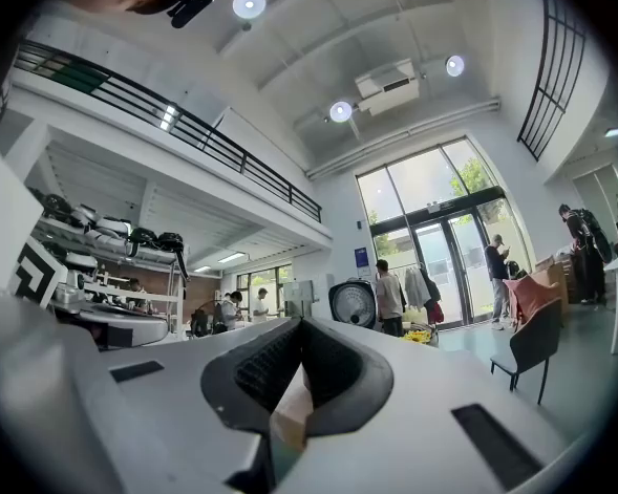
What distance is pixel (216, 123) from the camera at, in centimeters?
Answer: Depth: 266.8 cm.
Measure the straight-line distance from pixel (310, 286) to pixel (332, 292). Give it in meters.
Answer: About 3.047 m apart.
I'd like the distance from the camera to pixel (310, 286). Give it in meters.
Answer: About 3.813 m from the camera.
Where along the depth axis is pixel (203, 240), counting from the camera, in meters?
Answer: The camera is 3.513 m from pixel (203, 240).
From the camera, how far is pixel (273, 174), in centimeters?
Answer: Depth: 312.3 cm.
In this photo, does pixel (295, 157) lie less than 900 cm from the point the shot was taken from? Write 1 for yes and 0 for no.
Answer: 1
